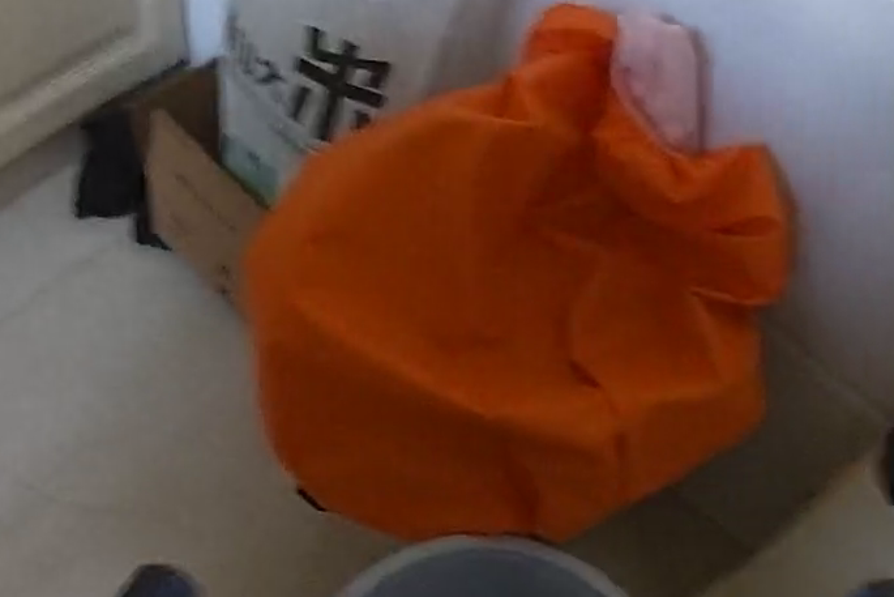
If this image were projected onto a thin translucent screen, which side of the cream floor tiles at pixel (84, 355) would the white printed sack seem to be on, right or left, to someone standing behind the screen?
left
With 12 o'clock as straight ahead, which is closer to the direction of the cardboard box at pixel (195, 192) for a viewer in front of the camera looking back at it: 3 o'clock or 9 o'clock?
3 o'clock
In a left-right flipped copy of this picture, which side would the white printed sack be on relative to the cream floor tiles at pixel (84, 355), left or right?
left
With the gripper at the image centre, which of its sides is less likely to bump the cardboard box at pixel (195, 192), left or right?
right
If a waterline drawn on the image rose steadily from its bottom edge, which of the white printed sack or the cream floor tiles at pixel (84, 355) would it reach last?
the white printed sack
